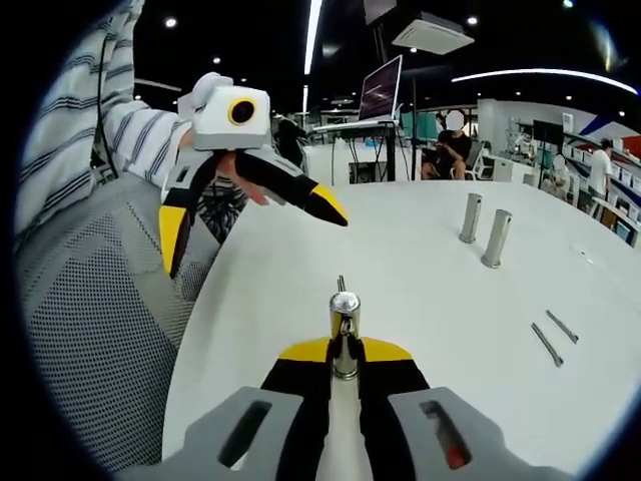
Operator: What's the range from the camera to the upright metal pin @ 345,326?
(A) 6.3 centimetres
(B) 9.3 centimetres
(C) 2.9 centimetres
(D) 4.3 centimetres
Robot: B
Operator: Need the farther of the spot at 433,280 and the spot at 342,321 from the camera.
(A) the spot at 433,280
(B) the spot at 342,321
Robot: A
Operator: From the camera, how far is the spot at 231,113?
(A) 4.0 centimetres
(B) 7.6 centimetres
(C) 27.2 centimetres
(D) 14.4 centimetres
Robot: D
Operator: Which of these is closer to the viewer: the spot at 204,284 or the spot at 376,347?
(A) the spot at 204,284
(B) the spot at 376,347
Robot: B
